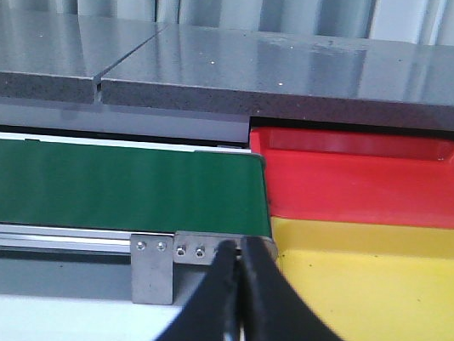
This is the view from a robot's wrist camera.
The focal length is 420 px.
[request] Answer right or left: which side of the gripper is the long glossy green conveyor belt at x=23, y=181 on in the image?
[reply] left
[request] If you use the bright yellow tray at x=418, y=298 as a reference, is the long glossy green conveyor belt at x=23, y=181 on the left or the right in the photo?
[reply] left
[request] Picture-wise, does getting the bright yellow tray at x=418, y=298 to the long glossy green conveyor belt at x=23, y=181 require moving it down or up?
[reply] up
